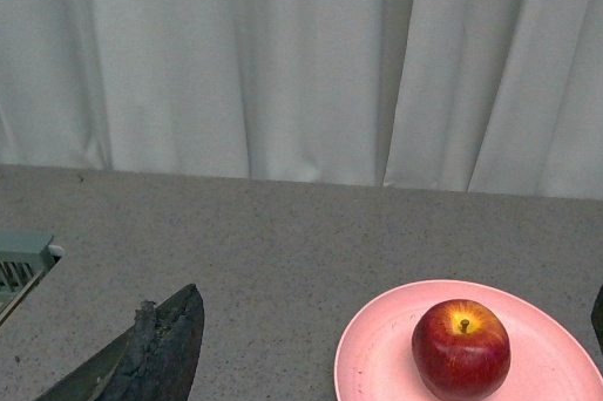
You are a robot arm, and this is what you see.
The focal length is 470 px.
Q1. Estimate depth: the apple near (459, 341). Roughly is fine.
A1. 36 cm

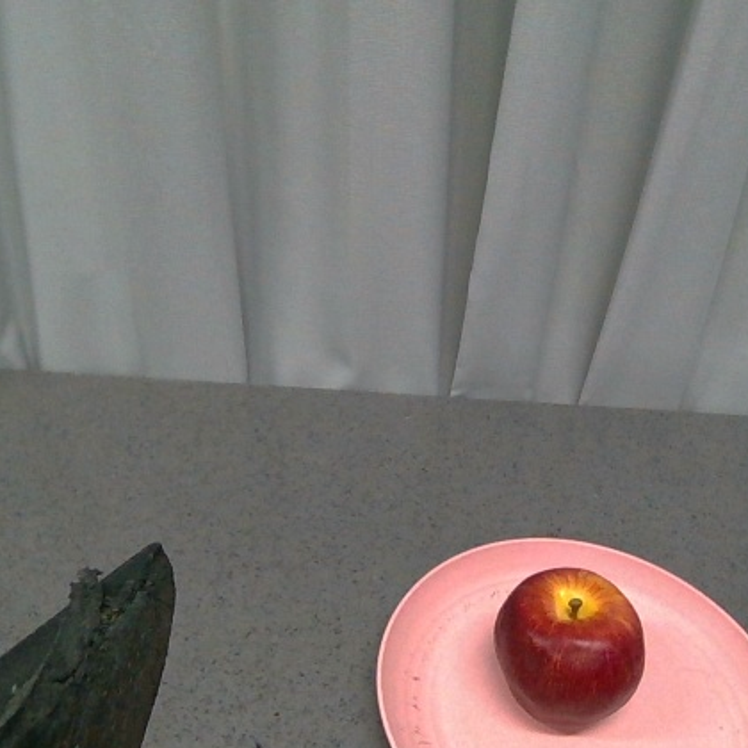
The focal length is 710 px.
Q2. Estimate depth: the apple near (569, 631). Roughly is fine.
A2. 36 cm

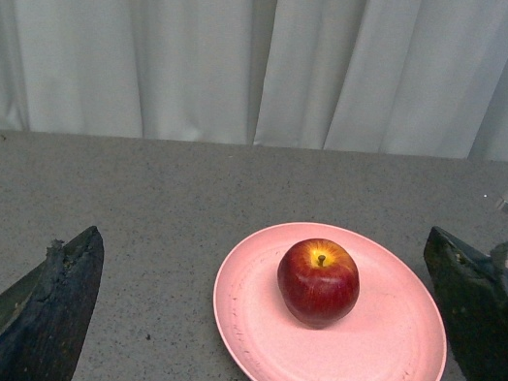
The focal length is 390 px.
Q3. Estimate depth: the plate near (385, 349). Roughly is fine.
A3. 37 cm

